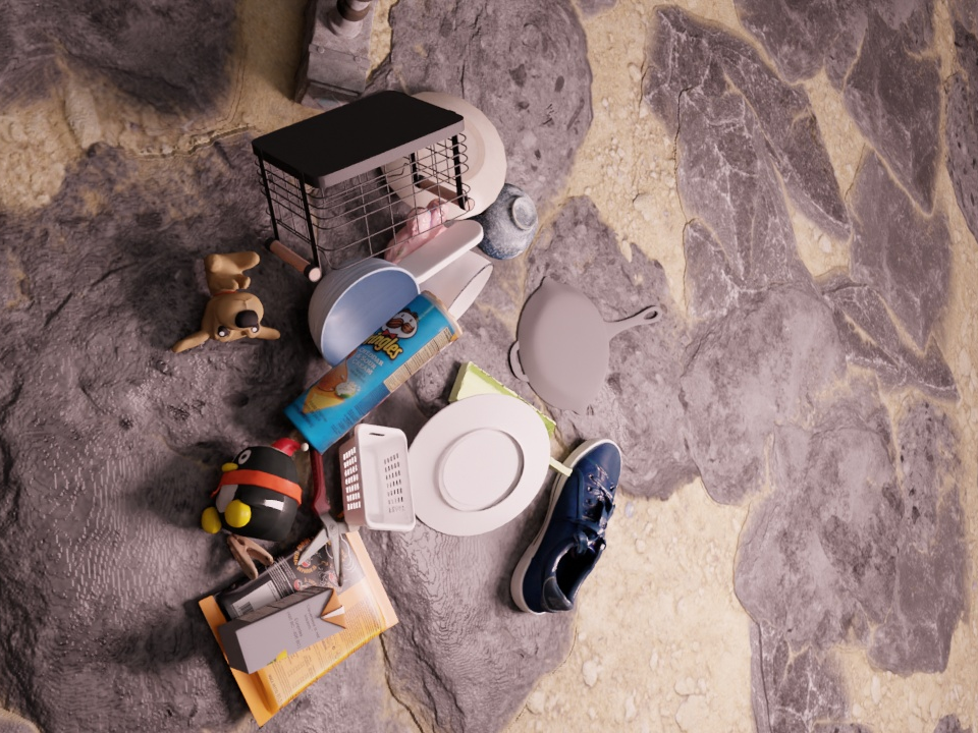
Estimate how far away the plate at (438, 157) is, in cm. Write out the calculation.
Edges: (458, 97), (412, 209)
Real span across the view ≈ 16.5 cm
Span in pixels = √((458 - 412)² + (209 - 97)²) = 121 px
Focal length ≈ 930 px
Distance from the camera = focal length × real span / span in pixels = 930 × 16.5 / 121 = 126.8 cm
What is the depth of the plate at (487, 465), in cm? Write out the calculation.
Edges: (408, 460), (550, 460)
Real span across the view ≈ 18.8 cm
Span in pixels = 550 - 408 = 142 px
Distance from the camera = focal length × real span / span in pixels = 930 × 18.8 / 142 = 123.1 cm
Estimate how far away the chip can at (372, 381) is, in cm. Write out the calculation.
Edges: (300, 433), (446, 309)
Real span across the view ≈ 23.2 cm
Span in pixels = √((446 - 300)² + (433 - 309)²) = 192 px
Distance from the camera = focal length × real span / span in pixels = 930 × 23.2 / 192 = 112.4 cm
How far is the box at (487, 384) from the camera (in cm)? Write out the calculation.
Edges: (450, 391), (572, 471)
Real span across the view ≈ 20.3 cm
Span in pixels = √((572 - 450)² + (471 - 391)²) = 146 px
Distance from the camera = focal length × real span / span in pixels = 930 × 20.3 / 146 = 129.3 cm
